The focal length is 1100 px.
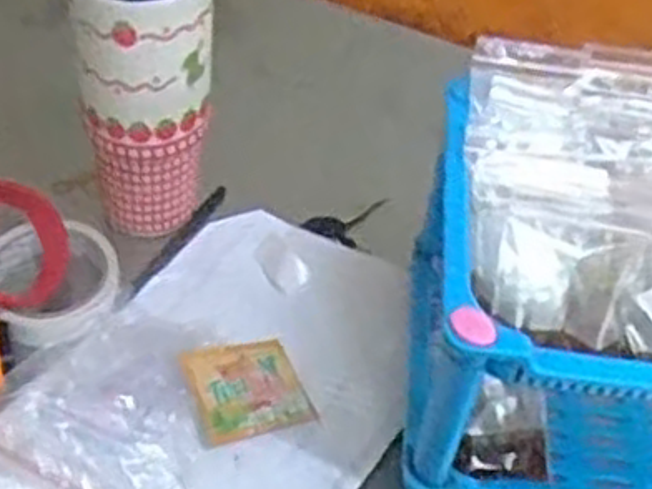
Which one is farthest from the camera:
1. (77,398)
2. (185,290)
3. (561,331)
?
(185,290)

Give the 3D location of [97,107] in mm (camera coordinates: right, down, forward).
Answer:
(-149, -90, 711)

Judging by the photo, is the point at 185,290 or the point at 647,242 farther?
the point at 185,290

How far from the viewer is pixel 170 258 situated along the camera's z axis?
31.05 inches

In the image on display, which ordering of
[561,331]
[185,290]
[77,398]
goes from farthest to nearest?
[185,290] → [77,398] → [561,331]

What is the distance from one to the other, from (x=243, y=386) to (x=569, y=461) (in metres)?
0.213

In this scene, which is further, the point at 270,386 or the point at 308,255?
the point at 308,255

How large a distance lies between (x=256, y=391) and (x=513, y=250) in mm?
209

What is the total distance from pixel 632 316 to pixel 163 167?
1.073 ft

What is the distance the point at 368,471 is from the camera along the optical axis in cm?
68.6

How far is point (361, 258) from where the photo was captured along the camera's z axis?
31.19 inches

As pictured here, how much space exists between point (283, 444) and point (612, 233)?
0.244m

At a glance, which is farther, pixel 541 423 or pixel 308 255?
pixel 308 255

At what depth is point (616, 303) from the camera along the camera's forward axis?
0.580m

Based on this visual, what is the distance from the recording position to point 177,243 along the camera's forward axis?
31.53 inches

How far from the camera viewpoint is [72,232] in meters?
0.787

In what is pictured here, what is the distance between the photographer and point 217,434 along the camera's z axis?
0.692 m

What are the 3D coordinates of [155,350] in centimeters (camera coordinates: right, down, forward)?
(-11.2, 6.9, 71.4)

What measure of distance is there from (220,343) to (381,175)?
0.218m

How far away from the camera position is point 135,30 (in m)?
0.657

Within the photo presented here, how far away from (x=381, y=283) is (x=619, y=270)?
230 millimetres

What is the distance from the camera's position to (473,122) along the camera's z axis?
2.063ft

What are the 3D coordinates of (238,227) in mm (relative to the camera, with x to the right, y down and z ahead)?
(-65, -13, 809)
